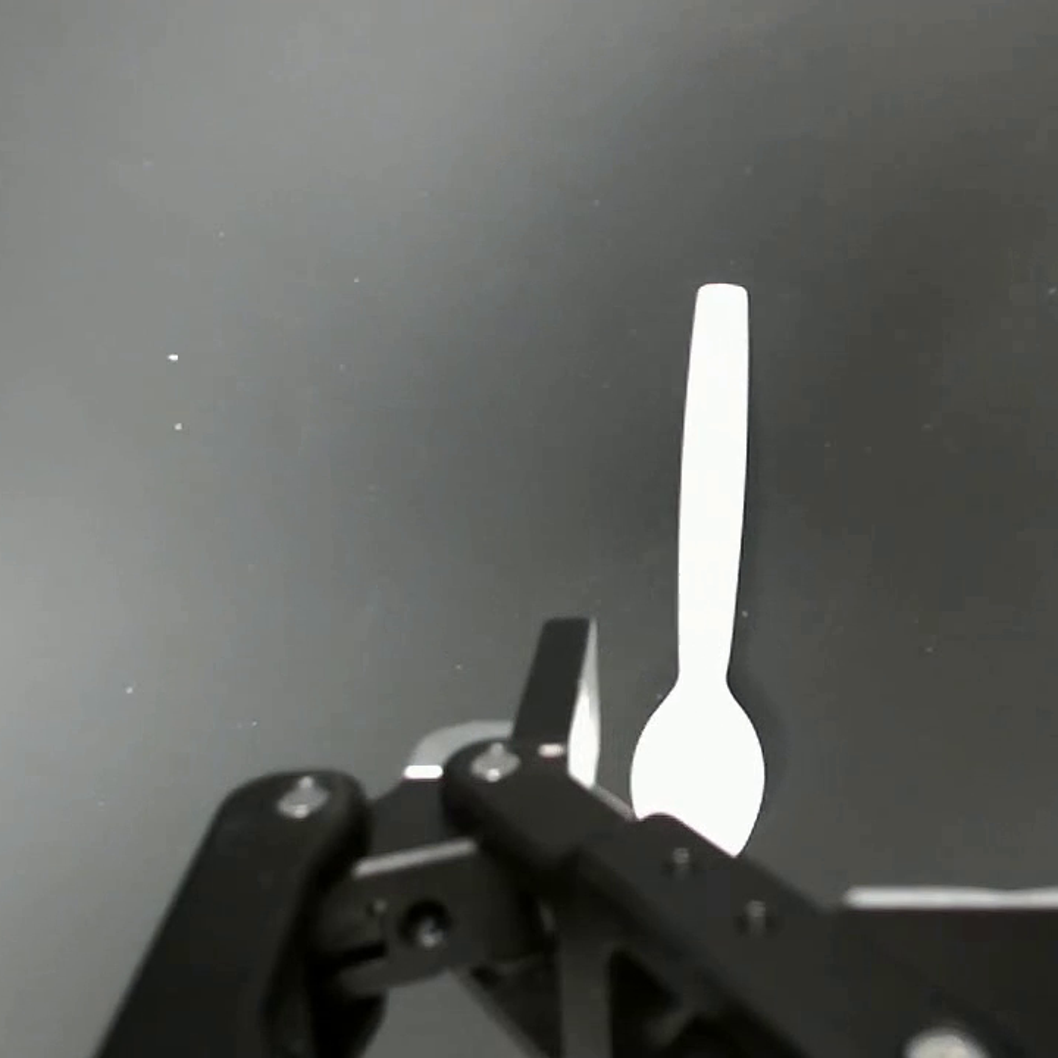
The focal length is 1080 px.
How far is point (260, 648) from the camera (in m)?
0.256
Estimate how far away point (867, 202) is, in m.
0.217
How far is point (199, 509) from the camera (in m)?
0.241
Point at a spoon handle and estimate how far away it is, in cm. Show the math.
Location: (713, 490)
Edges: (703, 677), (722, 285)
Size in the image = sqrt((722 - 703)**2 + (677 - 285)**2) = 392 px
Actual size ~ 9.1 cm
Depth = focal length * actual size / size in the image = 1080 * 9.1 / 392 = 25.1 cm
